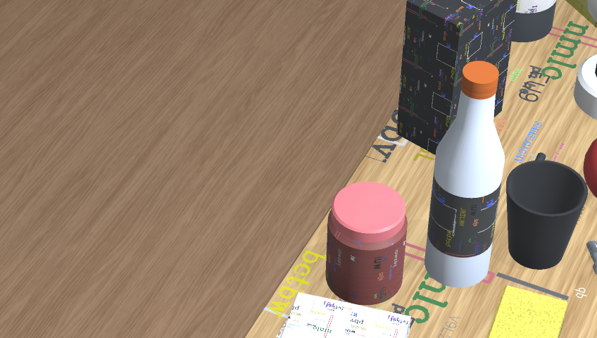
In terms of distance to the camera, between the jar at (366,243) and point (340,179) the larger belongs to point (340,179).
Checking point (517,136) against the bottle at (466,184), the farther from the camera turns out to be point (517,136).
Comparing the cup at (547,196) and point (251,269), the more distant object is point (251,269).
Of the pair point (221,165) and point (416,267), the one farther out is point (221,165).
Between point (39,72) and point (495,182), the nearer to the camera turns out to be point (495,182).
